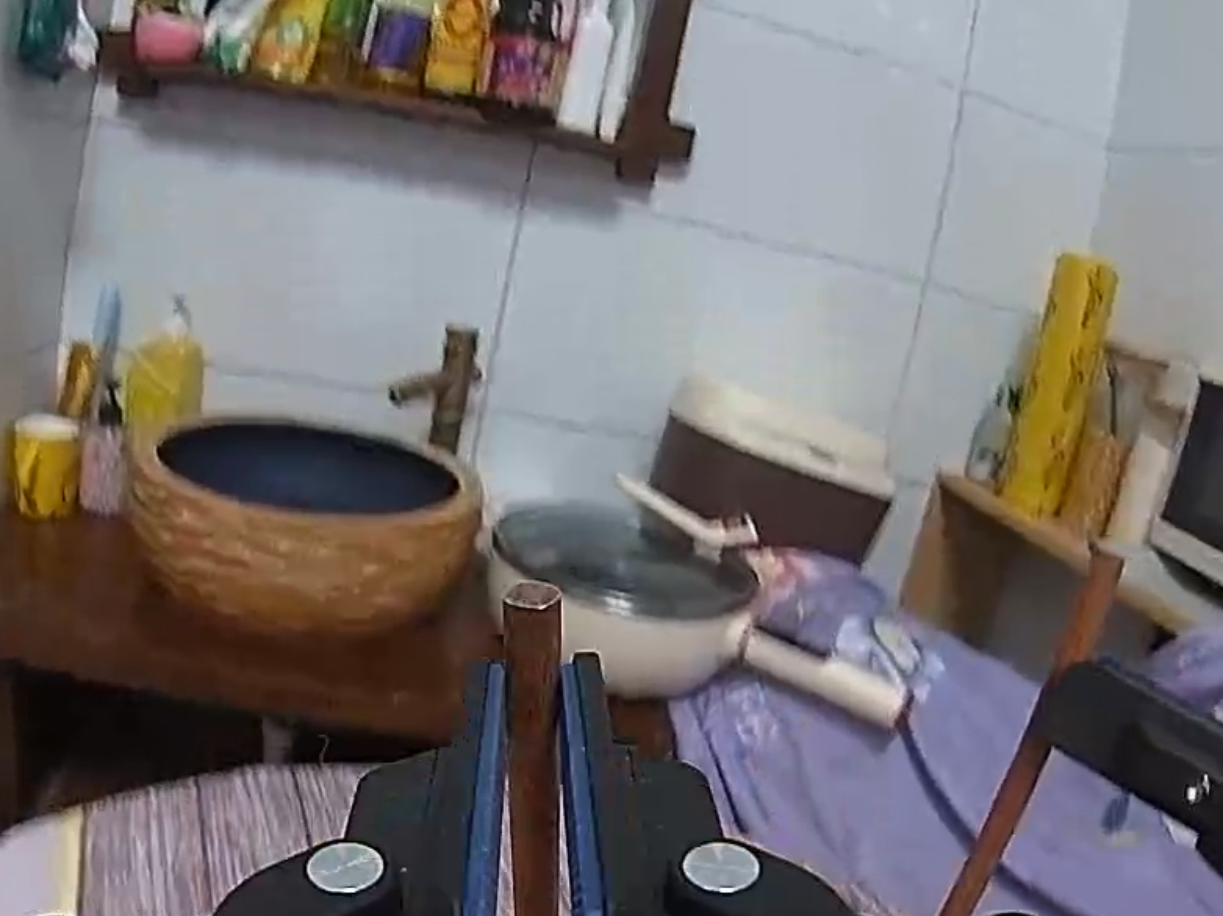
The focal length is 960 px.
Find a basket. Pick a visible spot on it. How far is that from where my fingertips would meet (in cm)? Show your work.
Where the fingertips would meet: at (535, 685), depth ≈ 13.1 cm
Basket: at (265, 566), depth ≈ 85.5 cm
Ahead = object depth - fingertip depth = 85.5 - 13.1 = 72.4 cm
Right of the fingertips ≈ -25.0 cm
Down from the fingertips ≈ 8.6 cm
Straight-line distance = √(ahead² + right² + down²) = √(72.4² + (-25.0)² + 8.6²) = 77.1 cm
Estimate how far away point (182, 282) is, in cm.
119.9
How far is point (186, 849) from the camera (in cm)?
57.3
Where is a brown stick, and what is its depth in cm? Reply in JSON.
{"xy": [968, 883], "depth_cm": 19.9}
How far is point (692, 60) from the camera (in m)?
1.206
